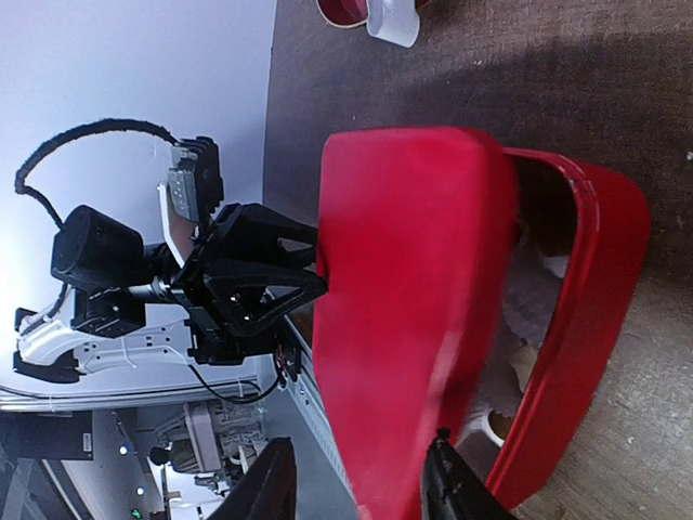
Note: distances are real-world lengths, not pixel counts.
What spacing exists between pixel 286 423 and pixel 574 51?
0.686m

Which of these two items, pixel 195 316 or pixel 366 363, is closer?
pixel 366 363

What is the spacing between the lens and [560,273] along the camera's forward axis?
149 millimetres

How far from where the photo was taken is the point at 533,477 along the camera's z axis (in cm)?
14.1

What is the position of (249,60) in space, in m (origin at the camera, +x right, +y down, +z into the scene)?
(-0.199, -0.384, 0.626)

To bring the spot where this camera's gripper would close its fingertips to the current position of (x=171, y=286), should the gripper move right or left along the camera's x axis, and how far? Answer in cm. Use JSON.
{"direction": "left", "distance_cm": 12.7}

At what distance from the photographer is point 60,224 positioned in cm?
25.3

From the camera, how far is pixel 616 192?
98 mm

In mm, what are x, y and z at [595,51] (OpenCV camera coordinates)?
(108, -91, 120)

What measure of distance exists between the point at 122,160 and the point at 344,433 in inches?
25.03

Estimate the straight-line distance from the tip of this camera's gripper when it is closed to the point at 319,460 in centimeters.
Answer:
45.7

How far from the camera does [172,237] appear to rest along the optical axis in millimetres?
234

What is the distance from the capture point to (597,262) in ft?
0.309

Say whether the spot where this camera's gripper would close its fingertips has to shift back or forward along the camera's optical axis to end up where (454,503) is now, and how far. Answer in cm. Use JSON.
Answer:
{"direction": "back", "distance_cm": 2.9}

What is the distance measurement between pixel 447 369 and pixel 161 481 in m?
4.324

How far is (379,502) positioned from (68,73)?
2.580ft

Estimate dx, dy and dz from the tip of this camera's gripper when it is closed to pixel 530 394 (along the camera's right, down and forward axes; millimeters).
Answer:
(59, -8, 17)

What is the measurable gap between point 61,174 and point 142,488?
13.853 ft

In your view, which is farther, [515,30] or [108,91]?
[108,91]

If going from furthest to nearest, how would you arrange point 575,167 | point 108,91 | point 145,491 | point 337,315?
point 145,491 > point 108,91 > point 337,315 > point 575,167

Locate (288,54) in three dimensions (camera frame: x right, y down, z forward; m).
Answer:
(-0.097, -0.310, 0.500)

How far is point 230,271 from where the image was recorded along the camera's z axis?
9.22 inches

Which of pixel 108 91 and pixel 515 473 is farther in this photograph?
pixel 108 91

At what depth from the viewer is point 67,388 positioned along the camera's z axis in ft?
2.144

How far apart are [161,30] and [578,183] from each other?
74.0 cm

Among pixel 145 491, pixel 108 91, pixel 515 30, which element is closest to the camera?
pixel 515 30

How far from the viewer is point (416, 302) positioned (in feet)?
0.454
